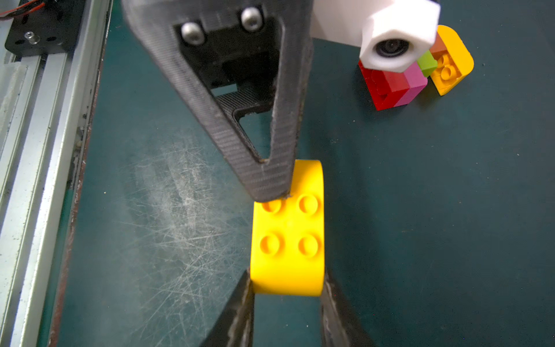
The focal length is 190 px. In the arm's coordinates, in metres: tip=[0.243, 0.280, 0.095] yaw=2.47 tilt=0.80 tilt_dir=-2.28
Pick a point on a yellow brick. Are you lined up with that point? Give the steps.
Yellow brick: at (288, 234)
Spot straight below the gripper: (281, 282)
Error right in the image ≈ 0.003 m
Error up in the image ≈ 0.020 m
Image right, in the arm's axes = (cos(yaw), sin(yaw)) = (cos(2.47), sin(2.47)) = (-0.783, 0.622)
Image up, in the arm's axes = (-sin(yaw), cos(yaw)) = (-0.622, -0.783)
Move = error right × image right + error up × image up = 0.003 × (-0.783, 0.622) + 0.020 × (-0.622, -0.783) = (-0.015, -0.014) m
Target = tip + move = (0.243, 0.280) + (-0.015, -0.014) = (0.228, 0.266) m
Length of the move = √((-0.015)² + (-0.014)²) = 0.021 m
Lined up (within 0.02 m)? 0.021 ≥ 0.02, so no
